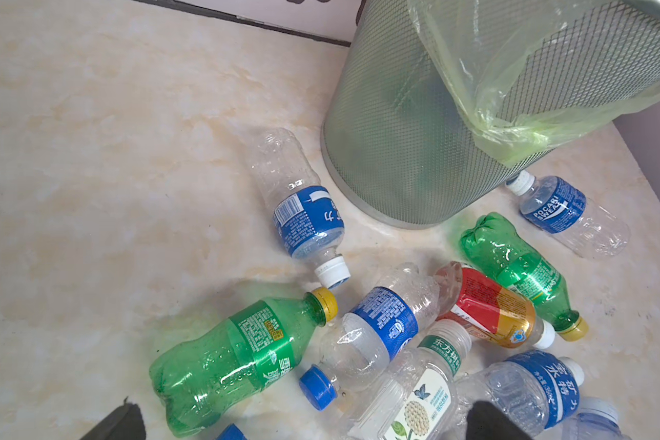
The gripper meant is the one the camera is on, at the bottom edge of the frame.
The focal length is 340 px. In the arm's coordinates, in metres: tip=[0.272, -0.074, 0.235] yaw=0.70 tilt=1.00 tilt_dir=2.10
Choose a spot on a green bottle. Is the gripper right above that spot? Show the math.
Green bottle: pixel (219, 368)
Spot straight below the gripper: (234, 433)
Gap right in the image ≈ -0.016 m
Gap up in the image ≈ 0.040 m
Image right, in the arm's axes = (cos(yaw), sin(yaw)) = (cos(0.70), sin(0.70)) = (0.765, 0.644)
Image up, in the arm's axes = (-sin(yaw), cos(yaw)) = (-0.644, 0.765)
Move = gap right × image right + gap up × image up = -0.016 × (0.765, 0.644) + 0.040 × (-0.644, 0.765) = (-0.038, 0.020) m
Goal = tip + move = (0.272, -0.074) + (-0.038, 0.020) = (0.234, -0.054) m
Length of the move = √((-0.038)² + 0.020²) = 0.043 m
Lined up (within 0.02 m)? 0.043 ≥ 0.02, so no
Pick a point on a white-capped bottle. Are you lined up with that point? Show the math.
White-capped bottle: pixel (308, 221)
Spot straight below the gripper: (234, 433)
Gap right in the image ≈ 0.052 m
Gap up in the image ≈ 0.163 m
Image right, in the arm's axes = (cos(yaw), sin(yaw)) = (cos(0.70), sin(0.70)) = (0.765, 0.644)
Image up, in the arm's axes = (-sin(yaw), cos(yaw)) = (-0.644, 0.765)
Move = gap right × image right + gap up × image up = 0.052 × (0.765, 0.644) + 0.163 × (-0.644, 0.765) = (-0.065, 0.158) m
Goal = tip + move = (0.272, -0.074) + (-0.065, 0.158) = (0.207, 0.084) m
Length of the move = √((-0.065)² + 0.158²) = 0.171 m
Lined up (within 0.02 m)? 0.171 ≥ 0.02, so no
